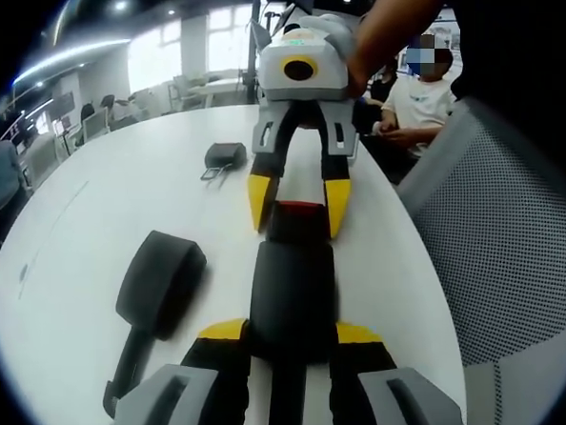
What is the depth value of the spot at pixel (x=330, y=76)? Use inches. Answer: 5.7 inches.
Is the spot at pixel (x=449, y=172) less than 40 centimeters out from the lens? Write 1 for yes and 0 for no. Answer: 1
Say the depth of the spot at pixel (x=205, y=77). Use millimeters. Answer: 3144 millimeters.
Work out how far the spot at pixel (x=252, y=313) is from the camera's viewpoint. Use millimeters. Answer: 100 millimeters.
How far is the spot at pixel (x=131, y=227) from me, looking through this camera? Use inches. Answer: 7.3 inches.
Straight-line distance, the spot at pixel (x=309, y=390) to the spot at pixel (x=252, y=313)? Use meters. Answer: 0.064 meters.
